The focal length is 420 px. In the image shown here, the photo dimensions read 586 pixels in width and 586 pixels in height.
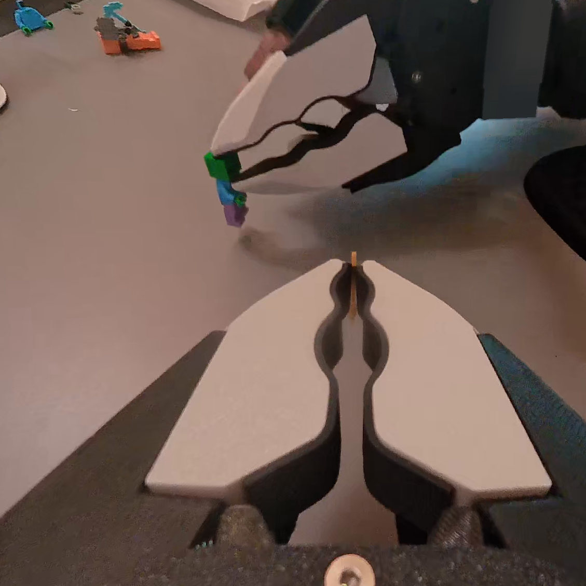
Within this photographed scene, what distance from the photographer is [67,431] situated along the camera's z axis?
18.6cm

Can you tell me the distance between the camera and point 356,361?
206 millimetres

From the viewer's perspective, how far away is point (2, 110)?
315 millimetres

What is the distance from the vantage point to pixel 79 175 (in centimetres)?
28.0

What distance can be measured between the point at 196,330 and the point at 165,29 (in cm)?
32.6

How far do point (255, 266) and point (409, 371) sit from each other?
0.551 feet

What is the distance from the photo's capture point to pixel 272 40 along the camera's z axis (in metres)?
0.216

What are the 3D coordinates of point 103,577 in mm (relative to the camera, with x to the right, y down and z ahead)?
(-23, 36, 57)

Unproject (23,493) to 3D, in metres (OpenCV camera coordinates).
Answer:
(-0.096, 0.074, 0.173)

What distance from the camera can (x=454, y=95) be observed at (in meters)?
0.203

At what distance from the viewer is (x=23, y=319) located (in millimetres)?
217

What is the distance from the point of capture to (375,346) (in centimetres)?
9.5

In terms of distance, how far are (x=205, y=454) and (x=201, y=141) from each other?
0.276m

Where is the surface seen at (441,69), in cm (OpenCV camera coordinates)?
(7.5, -10.9, 19.5)

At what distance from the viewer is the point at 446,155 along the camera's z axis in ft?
1.032
